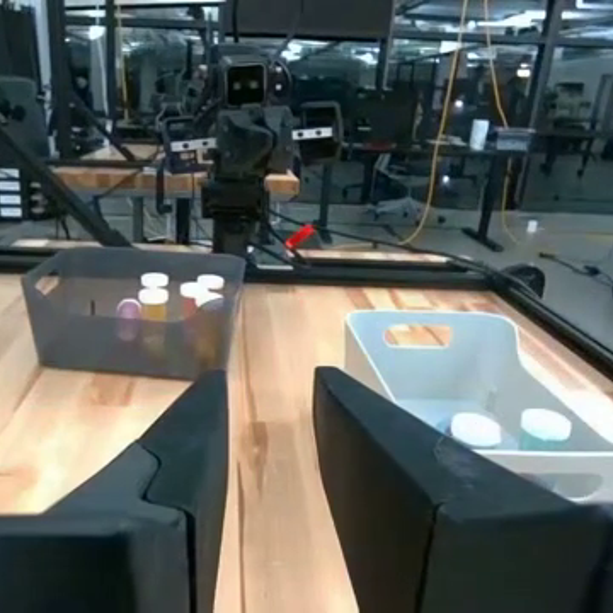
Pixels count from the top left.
1. How far left or right of the fingertips is the white bin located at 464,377, in centimeters?
Right by 18.3cm
2. How far is the white cap located at 544,423 from the fingertips, broken down into sideways, up-down and forward-back, in centimeters?
Right by 17.6cm / down by 12.6cm / forward by 18.7cm
3. Forward gap along the gripper's axis between gripper tips and the white bin, in centimeters?
Around 31.2cm
